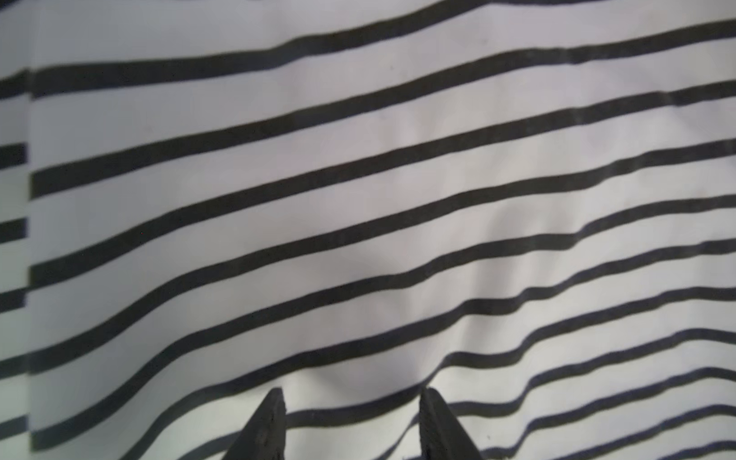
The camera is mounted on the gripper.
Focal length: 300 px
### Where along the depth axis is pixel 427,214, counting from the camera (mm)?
103

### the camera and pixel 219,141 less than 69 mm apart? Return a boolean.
false

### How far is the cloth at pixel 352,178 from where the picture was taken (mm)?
97

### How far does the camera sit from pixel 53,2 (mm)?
77

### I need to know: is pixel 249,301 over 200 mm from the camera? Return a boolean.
false

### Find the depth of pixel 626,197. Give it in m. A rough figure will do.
0.11

